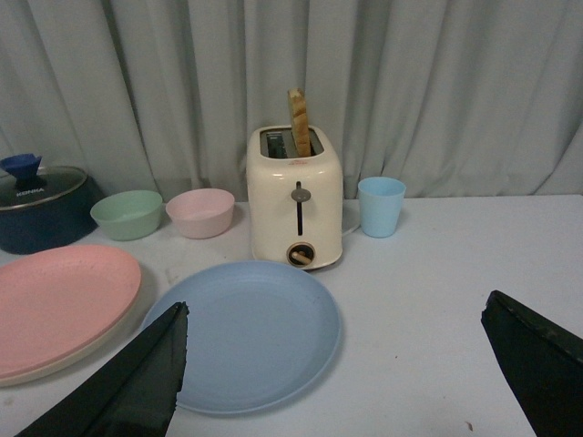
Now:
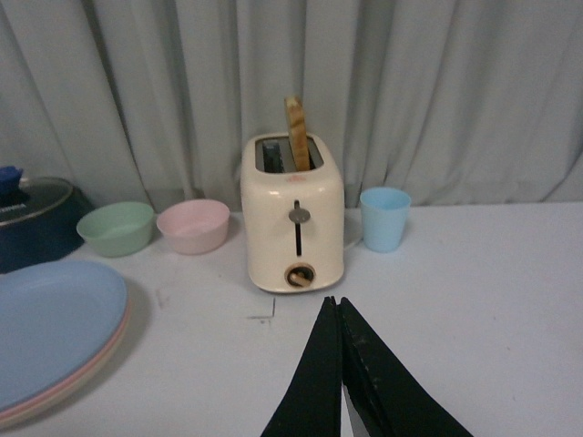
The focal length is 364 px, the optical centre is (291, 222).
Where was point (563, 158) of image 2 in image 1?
[551, 152]
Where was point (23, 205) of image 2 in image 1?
[40, 189]
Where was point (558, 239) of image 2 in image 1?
[546, 228]
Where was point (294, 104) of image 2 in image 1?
[297, 95]
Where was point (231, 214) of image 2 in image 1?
[236, 202]
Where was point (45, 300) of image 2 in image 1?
[61, 277]
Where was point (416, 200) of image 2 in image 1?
[412, 192]
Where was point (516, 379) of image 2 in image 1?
hidden
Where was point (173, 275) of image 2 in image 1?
[181, 256]
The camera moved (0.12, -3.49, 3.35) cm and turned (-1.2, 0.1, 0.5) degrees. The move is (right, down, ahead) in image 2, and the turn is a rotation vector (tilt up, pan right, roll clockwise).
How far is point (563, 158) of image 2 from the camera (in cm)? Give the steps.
Same point in image 1: (551, 152)
Lens distortion: small
Without the rotation = (551, 152) rotated by (1.2, -0.1, -0.5) degrees = (551, 142)
Disparity in y = 142 - 158 = -16 px
Pixels from centre = 142 - 222 = -80 px
Depth = (focal length × move down - pixels from centre × move ahead) / disparity = (364 × (-3.49) - (-80) × 3.35) / (-16) = (-1270.36 - (-268)) / (-16) = -1002.36 / (-16) = 62.6 cm
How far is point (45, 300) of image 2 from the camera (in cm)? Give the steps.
Same point in image 1: (61, 277)
Lens distortion: small
Without the rotation = (61, 277) rotated by (1.2, -0.1, -0.5) degrees = (61, 271)
Disparity in y = 271 - 300 = -29 px
Pixels from centre = 271 - 222 = 49 px
Depth = (focal length × move down - pixels from centre × move ahead) / disparity = (364 × (-3.49) - 49 × 3.35) / (-29) = (-1270.36 - 164.15) / (-29) = -1434.51 / (-29) = 49.5 cm
